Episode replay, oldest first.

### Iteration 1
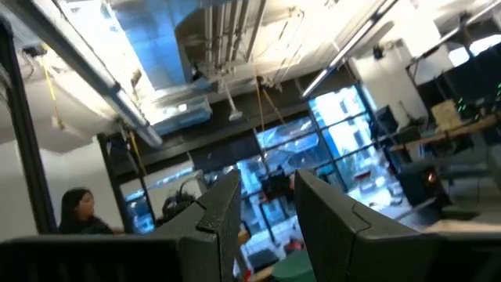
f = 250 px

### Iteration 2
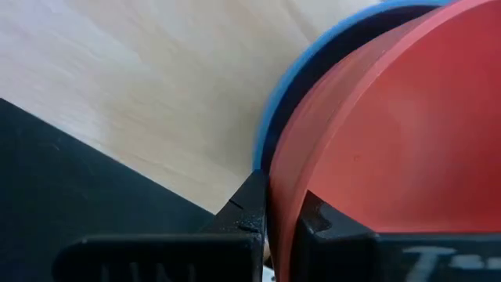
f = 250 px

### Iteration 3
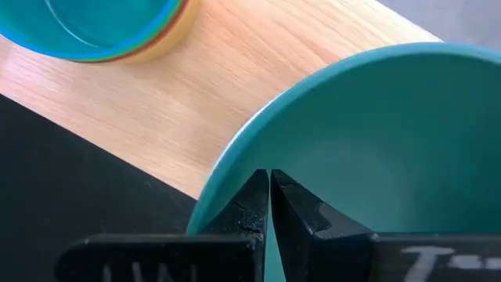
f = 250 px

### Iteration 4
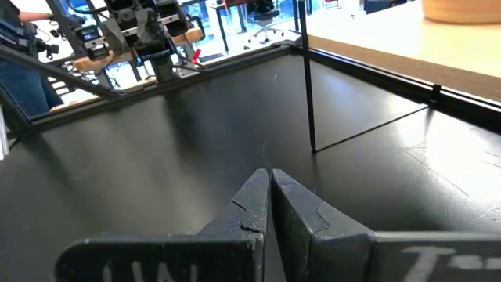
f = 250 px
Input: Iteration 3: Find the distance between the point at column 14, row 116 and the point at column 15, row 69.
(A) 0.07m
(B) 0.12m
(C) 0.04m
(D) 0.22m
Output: (C) 0.04m
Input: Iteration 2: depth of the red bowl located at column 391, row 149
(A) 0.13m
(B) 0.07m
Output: (A) 0.13m
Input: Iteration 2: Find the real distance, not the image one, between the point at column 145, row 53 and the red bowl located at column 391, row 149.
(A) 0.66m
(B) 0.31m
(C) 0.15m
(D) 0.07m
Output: (C) 0.15m
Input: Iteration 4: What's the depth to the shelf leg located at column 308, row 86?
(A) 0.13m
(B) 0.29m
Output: (B) 0.29m
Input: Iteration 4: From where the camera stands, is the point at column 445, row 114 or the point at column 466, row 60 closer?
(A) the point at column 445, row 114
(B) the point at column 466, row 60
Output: (B) the point at column 466, row 60
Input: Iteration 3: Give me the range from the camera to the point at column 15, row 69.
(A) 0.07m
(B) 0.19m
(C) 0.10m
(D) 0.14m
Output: (B) 0.19m
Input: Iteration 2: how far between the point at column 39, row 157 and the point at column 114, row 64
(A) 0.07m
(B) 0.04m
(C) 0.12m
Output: (A) 0.07m
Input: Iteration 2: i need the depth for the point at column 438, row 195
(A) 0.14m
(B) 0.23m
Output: (A) 0.14m
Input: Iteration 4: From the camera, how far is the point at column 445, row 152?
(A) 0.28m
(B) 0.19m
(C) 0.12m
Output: (A) 0.28m
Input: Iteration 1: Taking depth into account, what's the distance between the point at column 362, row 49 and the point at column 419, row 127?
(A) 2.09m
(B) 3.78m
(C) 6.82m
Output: (A) 2.09m
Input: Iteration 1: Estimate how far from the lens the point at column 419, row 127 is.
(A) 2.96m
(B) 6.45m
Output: (A) 2.96m
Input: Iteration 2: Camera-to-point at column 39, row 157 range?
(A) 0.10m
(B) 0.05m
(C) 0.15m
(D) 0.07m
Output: (C) 0.15m
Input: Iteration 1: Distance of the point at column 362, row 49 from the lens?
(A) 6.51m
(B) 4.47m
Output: (B) 4.47m
